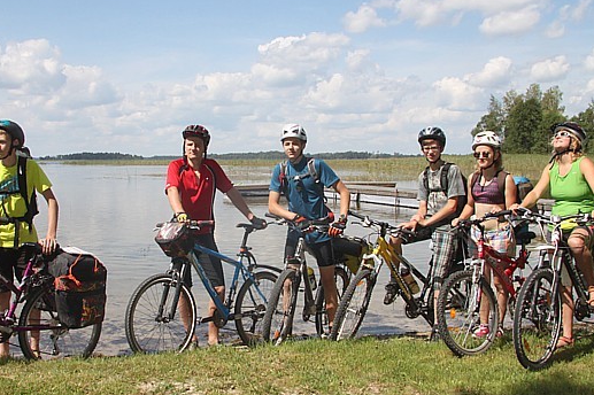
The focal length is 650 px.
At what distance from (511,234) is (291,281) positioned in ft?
6.49

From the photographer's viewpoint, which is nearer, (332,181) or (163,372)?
(163,372)

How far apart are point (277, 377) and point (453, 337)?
1.59m

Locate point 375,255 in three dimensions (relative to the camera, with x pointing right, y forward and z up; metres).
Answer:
(0.68, 5.72, -0.51)

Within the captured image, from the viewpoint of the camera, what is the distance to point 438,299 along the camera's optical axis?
205 inches

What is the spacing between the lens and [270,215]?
6.15m

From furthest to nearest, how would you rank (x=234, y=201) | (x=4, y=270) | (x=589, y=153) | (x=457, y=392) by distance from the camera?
(x=589, y=153) → (x=234, y=201) → (x=4, y=270) → (x=457, y=392)

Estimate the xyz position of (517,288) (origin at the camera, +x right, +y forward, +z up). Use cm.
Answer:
(198, 590, -82)

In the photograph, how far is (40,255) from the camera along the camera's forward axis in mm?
5277

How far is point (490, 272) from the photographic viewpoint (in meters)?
5.40

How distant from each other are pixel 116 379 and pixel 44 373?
605mm

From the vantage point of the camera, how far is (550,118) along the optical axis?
80463mm

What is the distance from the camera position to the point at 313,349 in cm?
548

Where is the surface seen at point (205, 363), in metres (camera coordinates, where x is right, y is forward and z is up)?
(-0.72, 5.05, -1.30)

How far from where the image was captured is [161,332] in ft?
18.8

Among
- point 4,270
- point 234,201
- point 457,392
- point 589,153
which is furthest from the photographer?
point 589,153

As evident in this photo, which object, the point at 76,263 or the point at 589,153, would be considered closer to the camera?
the point at 76,263

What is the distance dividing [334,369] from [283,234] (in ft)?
42.0

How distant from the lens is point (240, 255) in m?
5.97

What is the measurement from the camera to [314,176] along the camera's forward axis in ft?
20.0

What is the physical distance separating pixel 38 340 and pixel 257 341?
6.35ft

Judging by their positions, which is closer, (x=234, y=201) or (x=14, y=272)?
(x=14, y=272)

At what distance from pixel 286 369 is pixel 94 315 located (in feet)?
5.52
